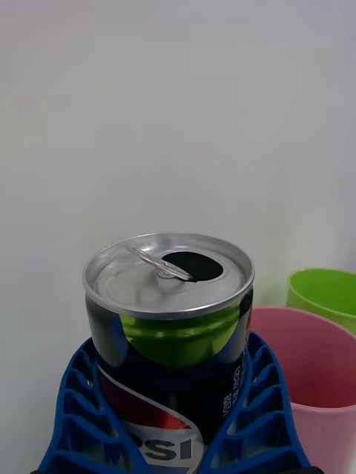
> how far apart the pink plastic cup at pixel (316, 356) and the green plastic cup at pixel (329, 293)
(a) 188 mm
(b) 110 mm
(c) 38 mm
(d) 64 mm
a
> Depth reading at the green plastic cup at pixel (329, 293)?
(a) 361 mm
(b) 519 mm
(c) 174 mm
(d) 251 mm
b
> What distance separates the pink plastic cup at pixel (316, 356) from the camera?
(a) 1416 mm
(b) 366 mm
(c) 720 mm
b
